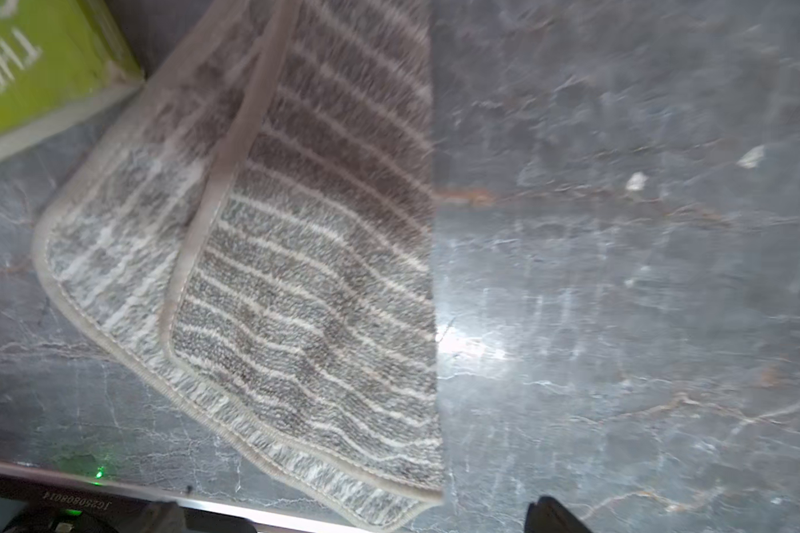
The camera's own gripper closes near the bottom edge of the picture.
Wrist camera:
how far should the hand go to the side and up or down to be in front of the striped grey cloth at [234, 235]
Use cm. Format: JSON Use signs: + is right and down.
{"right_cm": -5.1, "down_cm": -3.7}
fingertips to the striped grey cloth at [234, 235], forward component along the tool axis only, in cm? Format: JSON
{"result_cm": 9.5}
